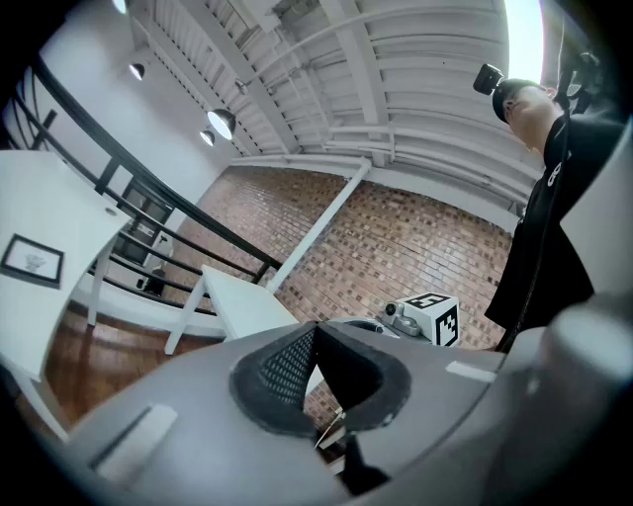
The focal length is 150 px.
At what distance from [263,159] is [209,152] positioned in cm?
276.6

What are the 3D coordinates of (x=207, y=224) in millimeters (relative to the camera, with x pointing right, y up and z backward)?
(-748, 165, -889)

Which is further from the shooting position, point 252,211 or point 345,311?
point 252,211

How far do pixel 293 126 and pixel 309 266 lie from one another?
2582 mm

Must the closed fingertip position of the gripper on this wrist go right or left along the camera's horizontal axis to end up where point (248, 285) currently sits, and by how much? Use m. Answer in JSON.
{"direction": "left", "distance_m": 0.485}

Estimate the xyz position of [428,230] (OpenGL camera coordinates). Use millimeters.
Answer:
(998, 160, -1134)

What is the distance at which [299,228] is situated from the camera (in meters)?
1.761

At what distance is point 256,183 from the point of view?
9.332 ft

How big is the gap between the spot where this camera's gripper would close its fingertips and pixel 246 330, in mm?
567

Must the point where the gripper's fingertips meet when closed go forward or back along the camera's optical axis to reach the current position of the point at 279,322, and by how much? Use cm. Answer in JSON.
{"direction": "forward", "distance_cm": 66.0}

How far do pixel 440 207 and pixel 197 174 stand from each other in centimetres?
625.3

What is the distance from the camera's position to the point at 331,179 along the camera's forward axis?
1.939m

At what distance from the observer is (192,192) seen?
161.02 inches

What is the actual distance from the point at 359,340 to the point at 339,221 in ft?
5.060

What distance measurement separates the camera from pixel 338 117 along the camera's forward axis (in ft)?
5.403

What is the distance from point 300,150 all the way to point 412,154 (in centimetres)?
228.7

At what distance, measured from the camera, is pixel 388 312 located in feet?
0.632

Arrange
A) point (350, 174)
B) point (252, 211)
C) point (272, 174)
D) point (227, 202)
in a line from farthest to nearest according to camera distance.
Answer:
point (227, 202)
point (272, 174)
point (252, 211)
point (350, 174)

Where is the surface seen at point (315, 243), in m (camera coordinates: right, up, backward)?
(-0.010, 0.055, -1.570)

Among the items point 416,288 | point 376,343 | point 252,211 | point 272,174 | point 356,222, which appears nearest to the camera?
point 376,343

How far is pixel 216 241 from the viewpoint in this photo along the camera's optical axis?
2509 mm

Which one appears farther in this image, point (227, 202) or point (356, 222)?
point (227, 202)

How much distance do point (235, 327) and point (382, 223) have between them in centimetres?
138.4

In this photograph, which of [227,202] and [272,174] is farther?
[227,202]

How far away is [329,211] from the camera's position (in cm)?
146.1

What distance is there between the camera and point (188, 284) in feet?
7.594

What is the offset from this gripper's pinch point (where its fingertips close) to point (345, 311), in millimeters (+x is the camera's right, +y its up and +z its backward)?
(233, -461, -1036)
